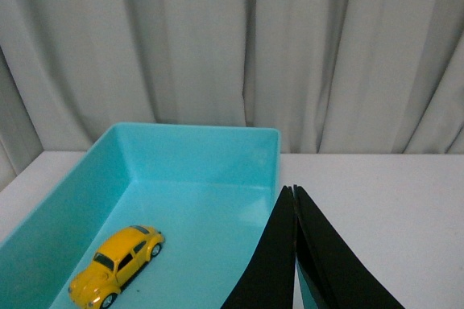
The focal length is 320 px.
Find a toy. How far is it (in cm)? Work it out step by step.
Position in the image: (95, 288)
Endpoints: (97, 249), (129, 278)
Span in pixels = sqrt((129 - 97)^2 + (278 - 249)^2) = 43 px
Real span ≈ 4.6 cm
Depth = focal length * real span / span in pixels = 320 * 4.6 / 43 = 34.2 cm
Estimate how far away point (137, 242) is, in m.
0.352
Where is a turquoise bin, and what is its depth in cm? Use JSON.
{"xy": [199, 183], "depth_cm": 49.3}
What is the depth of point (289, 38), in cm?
44.8
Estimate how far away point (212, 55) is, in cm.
45.8
